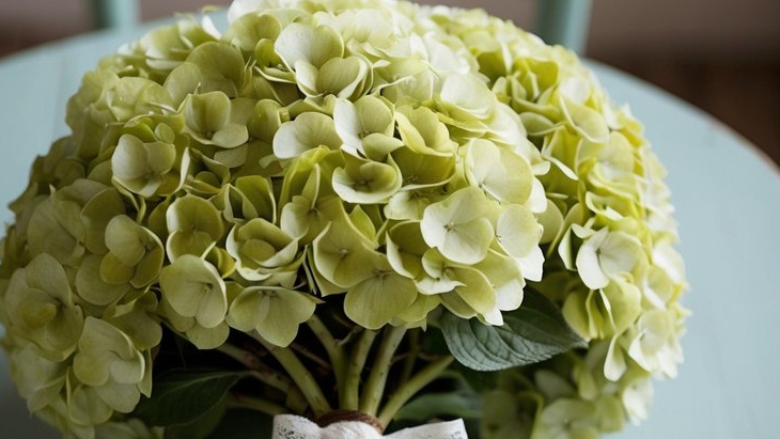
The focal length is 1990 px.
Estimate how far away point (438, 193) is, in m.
0.816
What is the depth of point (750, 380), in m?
1.007
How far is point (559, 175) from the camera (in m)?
0.872
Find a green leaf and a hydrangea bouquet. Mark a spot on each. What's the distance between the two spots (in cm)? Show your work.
Green leaf: pixel (511, 338), depth ≈ 86.8 cm
Hydrangea bouquet: pixel (344, 254), depth ≈ 81.2 cm
Gap across the image ≈ 8.1 cm
Depth gap = 86.8 - 81.2 = 5.6 cm
Straight-line distance = sqrt(gap across the image^2 + depth gap^2) = sqrt(8.1^2 + 5.6^2) = 9.8 cm
